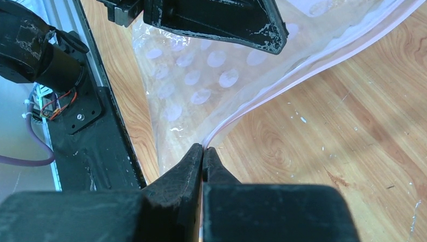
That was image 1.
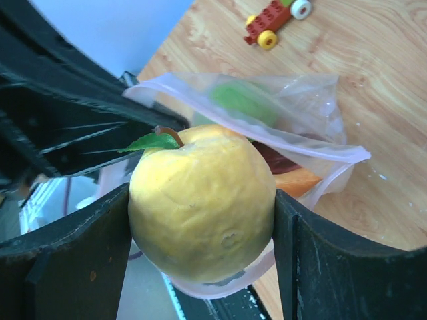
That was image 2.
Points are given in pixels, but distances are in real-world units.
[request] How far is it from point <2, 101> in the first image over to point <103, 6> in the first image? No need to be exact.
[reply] roughly 268 mm
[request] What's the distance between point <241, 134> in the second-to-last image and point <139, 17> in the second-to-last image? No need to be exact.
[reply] roughly 272 mm
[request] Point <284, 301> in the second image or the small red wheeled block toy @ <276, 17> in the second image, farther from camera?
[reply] the small red wheeled block toy @ <276, 17> in the second image
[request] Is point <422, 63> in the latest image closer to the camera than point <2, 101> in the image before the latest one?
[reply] yep
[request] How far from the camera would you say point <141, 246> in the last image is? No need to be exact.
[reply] roughly 125 mm
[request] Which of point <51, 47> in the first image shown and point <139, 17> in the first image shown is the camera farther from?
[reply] point <139, 17> in the first image shown
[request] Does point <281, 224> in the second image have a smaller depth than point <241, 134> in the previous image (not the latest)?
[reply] yep
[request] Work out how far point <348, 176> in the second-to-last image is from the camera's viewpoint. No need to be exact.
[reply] roughly 238 mm
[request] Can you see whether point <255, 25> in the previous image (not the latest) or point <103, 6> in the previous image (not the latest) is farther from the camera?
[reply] point <103, 6> in the previous image (not the latest)
